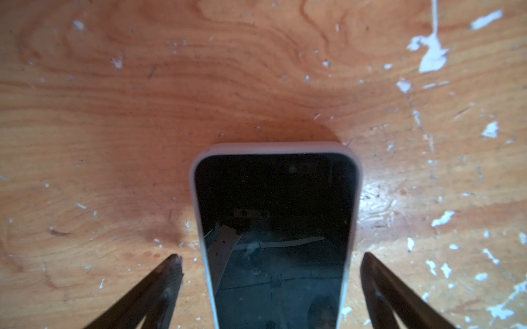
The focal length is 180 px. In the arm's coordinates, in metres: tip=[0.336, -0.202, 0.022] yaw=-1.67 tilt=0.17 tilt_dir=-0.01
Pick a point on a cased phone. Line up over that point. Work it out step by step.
Cased phone: at (275, 227)
Going straight down, the gripper lands at: (266, 259)
Offset right in the picture ≈ 0.005 m
Offset up in the picture ≈ 0.018 m
Picture right, in the arm's axes = (cos(yaw), sin(yaw)) = (cos(-1.67), sin(-1.67)) = (-0.099, -0.995)
Picture up, in the arm's axes = (-sin(yaw), cos(yaw)) = (0.995, -0.099)
Move = offset right × picture right + offset up × picture up = 0.005 × (-0.099, -0.995) + 0.018 × (0.995, -0.099) = (0.017, -0.007) m
Target = tip + move = (0.336, -0.202) + (0.017, -0.007) = (0.353, -0.209) m
Length of the move = √(0.017² + (-0.007)²) = 0.018 m
Lined up to begin with (within 0.02 m)? 0.018 < 0.02, so yes
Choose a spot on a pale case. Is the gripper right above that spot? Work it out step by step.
Pale case: at (274, 148)
Going straight down, the gripper lands at: (266, 259)
Offset right in the picture ≈ 0.003 m
Offset up in the picture ≈ 0.058 m
Picture right, in the arm's axes = (cos(yaw), sin(yaw)) = (cos(-1.67), sin(-1.67)) = (-0.099, -0.995)
Picture up, in the arm's axes = (-sin(yaw), cos(yaw)) = (0.995, -0.099)
Move = offset right × picture right + offset up × picture up = 0.003 × (-0.099, -0.995) + 0.058 × (0.995, -0.099) = (0.057, -0.009) m
Target = tip + move = (0.336, -0.202) + (0.057, -0.009) = (0.393, -0.211) m
Length of the move = √(0.057² + (-0.009)²) = 0.058 m
Lined up (within 0.02 m)? 0.058 ≥ 0.02, so no
